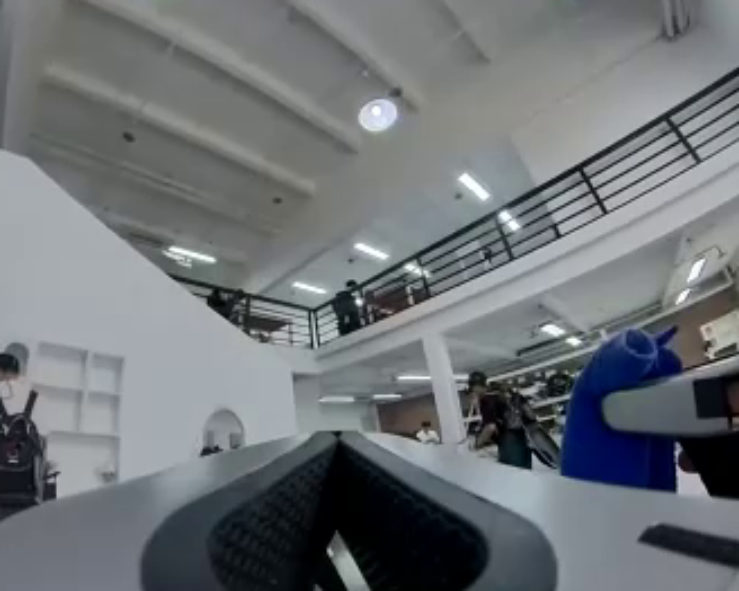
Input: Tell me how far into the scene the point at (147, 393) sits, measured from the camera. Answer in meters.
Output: 2.415 meters.
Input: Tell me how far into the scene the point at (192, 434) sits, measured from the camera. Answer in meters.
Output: 2.644 meters.
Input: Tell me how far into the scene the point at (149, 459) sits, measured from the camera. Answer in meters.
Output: 2.291 meters.
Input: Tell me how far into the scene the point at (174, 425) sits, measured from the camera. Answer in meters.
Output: 2.537 meters.
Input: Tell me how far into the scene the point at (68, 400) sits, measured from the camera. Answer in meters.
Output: 1.917 meters.
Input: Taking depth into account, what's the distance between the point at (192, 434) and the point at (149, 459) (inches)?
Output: 16.8 inches.
